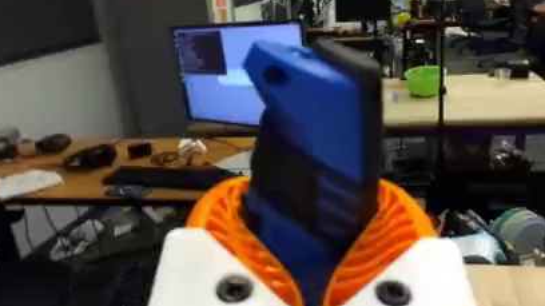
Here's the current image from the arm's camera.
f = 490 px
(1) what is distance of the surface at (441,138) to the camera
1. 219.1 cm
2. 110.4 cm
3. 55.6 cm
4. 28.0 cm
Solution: 1.
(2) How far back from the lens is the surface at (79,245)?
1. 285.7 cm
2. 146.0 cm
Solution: 1.
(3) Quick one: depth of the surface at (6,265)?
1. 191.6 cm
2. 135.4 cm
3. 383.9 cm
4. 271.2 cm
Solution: 1.
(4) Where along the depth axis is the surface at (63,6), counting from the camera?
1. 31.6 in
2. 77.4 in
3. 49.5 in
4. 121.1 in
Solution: 4.
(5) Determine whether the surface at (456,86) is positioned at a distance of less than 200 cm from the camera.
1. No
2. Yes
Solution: 1.
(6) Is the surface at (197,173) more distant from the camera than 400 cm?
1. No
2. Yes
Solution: 1.
